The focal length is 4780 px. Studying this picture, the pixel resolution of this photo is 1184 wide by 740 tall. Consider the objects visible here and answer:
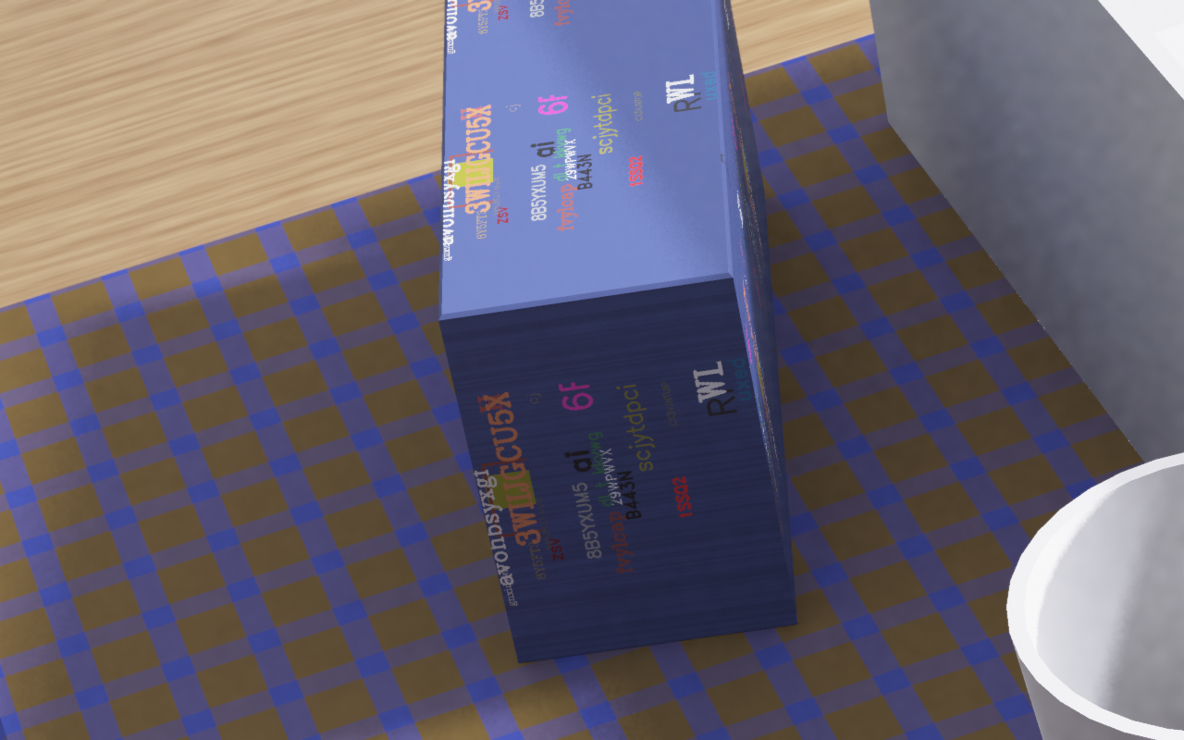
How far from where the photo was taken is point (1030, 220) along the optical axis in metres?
1.030

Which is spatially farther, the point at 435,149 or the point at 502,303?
the point at 435,149

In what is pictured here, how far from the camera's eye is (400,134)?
231.5cm

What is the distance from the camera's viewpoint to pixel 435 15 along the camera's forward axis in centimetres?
239.6

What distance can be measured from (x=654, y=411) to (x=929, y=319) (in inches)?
5.05

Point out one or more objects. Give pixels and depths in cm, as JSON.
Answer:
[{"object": "box", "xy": [613, 321], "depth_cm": 93.5}]

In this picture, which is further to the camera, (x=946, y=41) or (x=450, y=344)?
(x=946, y=41)

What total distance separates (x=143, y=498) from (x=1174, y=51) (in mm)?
265

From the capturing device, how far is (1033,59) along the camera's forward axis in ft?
3.237

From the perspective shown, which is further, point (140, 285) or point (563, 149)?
point (140, 285)

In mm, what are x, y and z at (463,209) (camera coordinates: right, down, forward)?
(-26, -32, 962)

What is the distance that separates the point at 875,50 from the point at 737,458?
0.717 feet

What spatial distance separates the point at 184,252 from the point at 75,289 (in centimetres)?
2.7

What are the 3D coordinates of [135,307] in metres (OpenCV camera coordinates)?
(-0.106, -0.015, 1.114)

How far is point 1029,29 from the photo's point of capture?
98.3 centimetres

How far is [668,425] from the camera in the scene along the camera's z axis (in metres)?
0.950

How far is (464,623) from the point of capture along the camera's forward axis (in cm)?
100.0

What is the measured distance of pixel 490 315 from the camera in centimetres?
93.3
